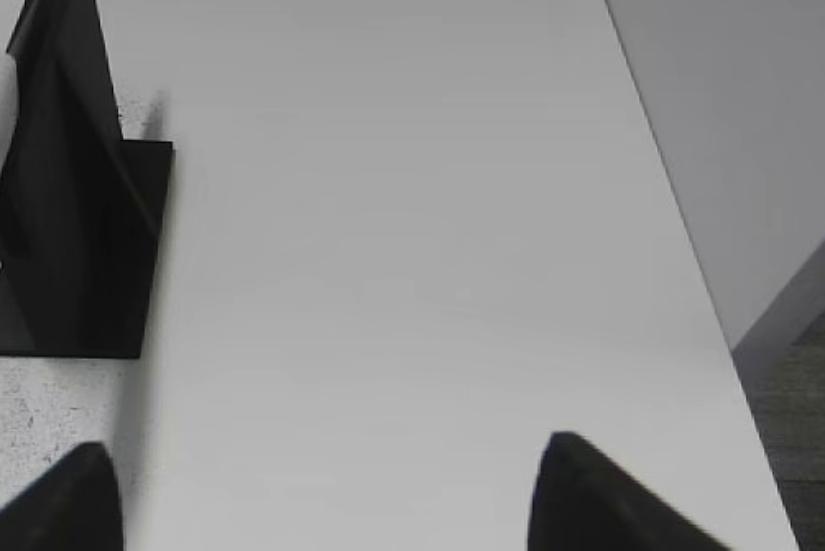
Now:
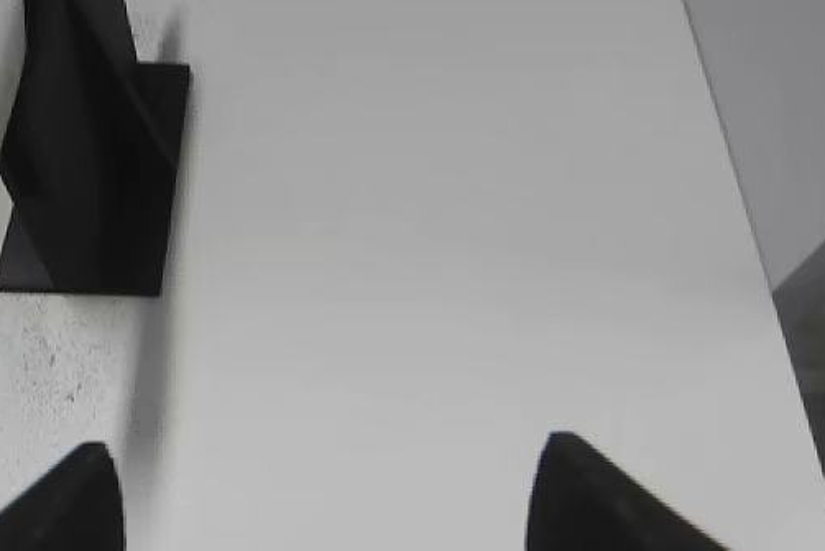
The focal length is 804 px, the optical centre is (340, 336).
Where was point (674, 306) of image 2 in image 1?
[642, 366]
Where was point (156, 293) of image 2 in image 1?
[136, 356]
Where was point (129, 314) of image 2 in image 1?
[108, 377]
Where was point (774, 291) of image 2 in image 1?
[733, 350]
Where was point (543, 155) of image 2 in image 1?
[510, 226]
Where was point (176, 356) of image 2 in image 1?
[155, 416]
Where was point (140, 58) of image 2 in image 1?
[125, 135]
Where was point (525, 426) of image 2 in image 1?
[502, 482]
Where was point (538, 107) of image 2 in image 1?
[504, 183]
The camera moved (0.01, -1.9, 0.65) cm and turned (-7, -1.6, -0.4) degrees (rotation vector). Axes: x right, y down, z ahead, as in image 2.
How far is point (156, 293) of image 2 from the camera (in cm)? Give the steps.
Same point in image 1: (136, 356)
Lens distortion: small
With the camera's turn undone = (136, 356) rotated by (7, 1.6, 0.4) degrees = (159, 256)
Disparity in y = 256 - 293 = -37 px
Pixels from centre = 256 - 336 = -80 px
Depth = (focal length × move down - pixels from centre × move ahead) / disparity = (804 × (-1.9) - (-80) × 0.65) / (-37) = (-1527.6 - (-52)) / (-37) = -1475.6 / (-37) = 39.9 cm
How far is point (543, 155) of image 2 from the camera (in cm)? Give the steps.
Same point in image 1: (510, 226)
Lens distortion: small
With the camera's turn undone = (510, 226) rotated by (7, 1.6, 0.4) degrees = (539, 124)
Disparity in y = 124 - 155 = -31 px
Pixels from centre = 124 - 336 = -212 px
Depth = (focal length × move down - pixels from centre × move ahead) / disparity = (804 × (-1.9) - (-212) × 0.65) / (-31) = (-1527.6 - (-137.8)) / (-31) = -1389.8 / (-31) = 44.8 cm
